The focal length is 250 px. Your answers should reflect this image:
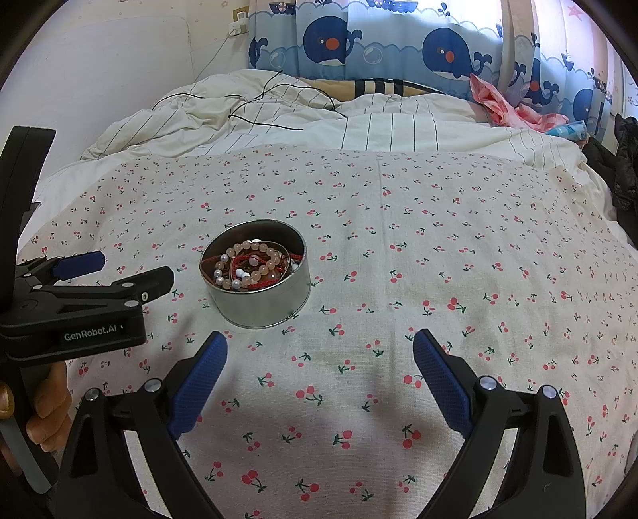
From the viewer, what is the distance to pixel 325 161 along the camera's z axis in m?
0.430

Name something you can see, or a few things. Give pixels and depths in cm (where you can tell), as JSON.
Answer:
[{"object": "beads", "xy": [251, 268], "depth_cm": 21.4}, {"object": "cherry-print cloth", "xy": [439, 248], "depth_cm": 24.8}, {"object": "rumpled striped duvet", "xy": [319, 124], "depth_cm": 52.9}, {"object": "black cable", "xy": [251, 122]}]

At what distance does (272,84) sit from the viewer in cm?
72.4

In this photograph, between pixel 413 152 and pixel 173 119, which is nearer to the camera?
pixel 413 152

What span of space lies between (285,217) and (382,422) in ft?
0.857

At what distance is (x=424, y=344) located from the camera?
9.7 cm

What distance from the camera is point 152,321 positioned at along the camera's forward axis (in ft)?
0.653

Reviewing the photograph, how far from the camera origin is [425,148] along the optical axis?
0.472 meters

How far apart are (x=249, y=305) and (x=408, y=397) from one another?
136mm

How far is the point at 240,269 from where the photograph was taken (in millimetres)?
209

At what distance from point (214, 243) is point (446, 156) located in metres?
0.455

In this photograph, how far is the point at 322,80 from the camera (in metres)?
0.733

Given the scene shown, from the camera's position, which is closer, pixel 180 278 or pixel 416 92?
pixel 180 278

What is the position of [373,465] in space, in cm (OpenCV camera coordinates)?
(3.4, 12.5, 11.5)

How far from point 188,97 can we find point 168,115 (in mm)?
135

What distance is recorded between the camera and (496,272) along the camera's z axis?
20.7 cm

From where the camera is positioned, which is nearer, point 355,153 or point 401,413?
point 401,413

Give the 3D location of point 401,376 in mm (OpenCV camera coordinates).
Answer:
(56, 74, 151)
